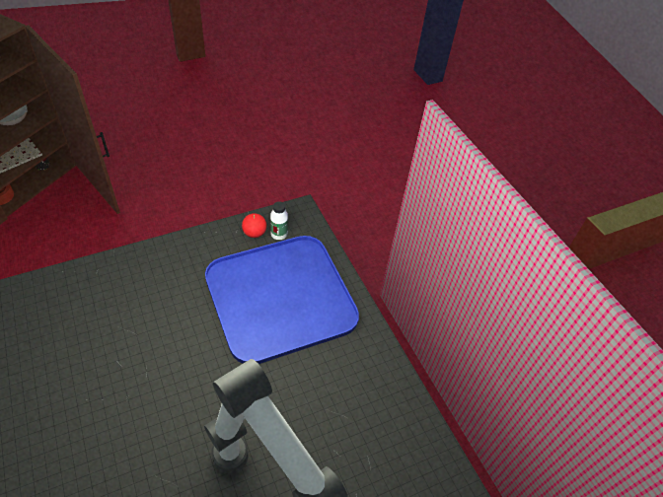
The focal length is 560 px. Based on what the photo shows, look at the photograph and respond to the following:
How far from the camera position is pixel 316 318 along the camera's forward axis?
1328 millimetres

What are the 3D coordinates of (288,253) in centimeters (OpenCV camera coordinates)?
(-11.1, 1.4, 144.5)

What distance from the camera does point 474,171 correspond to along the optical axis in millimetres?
1428

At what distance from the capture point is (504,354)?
1.54 metres

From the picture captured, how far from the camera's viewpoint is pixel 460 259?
1608 millimetres

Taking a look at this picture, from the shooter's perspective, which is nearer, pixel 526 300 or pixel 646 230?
pixel 526 300

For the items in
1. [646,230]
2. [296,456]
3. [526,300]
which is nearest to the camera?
[296,456]

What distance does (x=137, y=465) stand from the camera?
108.3cm

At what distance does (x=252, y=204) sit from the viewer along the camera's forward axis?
250.0cm

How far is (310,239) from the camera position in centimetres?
147.5

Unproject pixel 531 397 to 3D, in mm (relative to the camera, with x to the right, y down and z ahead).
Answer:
(514, 386, 1481)

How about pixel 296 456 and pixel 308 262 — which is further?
pixel 308 262

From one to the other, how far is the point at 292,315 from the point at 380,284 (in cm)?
98.4

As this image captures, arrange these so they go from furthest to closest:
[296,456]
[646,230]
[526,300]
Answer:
1. [646,230]
2. [526,300]
3. [296,456]

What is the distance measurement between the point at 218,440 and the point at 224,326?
1.176 feet

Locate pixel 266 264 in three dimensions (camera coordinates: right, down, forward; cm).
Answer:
(-16.4, 4.1, 141.8)

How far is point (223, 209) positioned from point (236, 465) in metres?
1.55

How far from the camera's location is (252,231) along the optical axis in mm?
1435

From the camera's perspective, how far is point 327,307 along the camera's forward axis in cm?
135.0

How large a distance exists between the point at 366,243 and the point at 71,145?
53.63 inches

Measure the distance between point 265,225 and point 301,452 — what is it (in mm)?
792

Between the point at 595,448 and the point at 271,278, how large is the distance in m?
0.84
